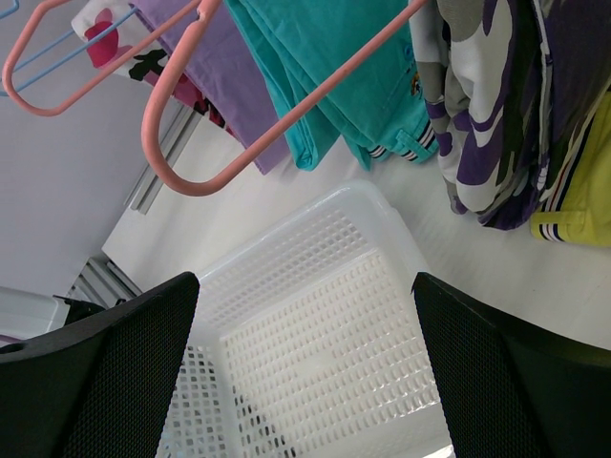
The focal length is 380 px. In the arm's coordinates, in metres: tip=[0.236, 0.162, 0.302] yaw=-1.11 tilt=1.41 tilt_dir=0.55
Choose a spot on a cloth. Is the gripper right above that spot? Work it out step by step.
Cloth: at (300, 40)
Going straight down, the gripper lands at: (306, 273)
Error right in the picture ≈ -0.035 m
Error up in the picture ≈ 0.233 m
Picture right, in the arm's axes = (cos(yaw), sin(yaw)) = (cos(-1.11), sin(-1.11)) = (0.445, -0.896)
Picture up, in the arm's axes = (-sin(yaw), cos(yaw)) = (0.896, 0.445)
Move = error right × picture right + error up × picture up = -0.035 × (0.445, -0.896) + 0.233 × (0.896, 0.445) = (0.193, 0.135) m
Target = tip + move = (0.236, 0.162) + (0.193, 0.135) = (0.429, 0.297) m
Distance to move = √(0.193² + 0.135²) = 0.236 m
Lined up (within 0.02 m)? 0.236 ≥ 0.02, so no
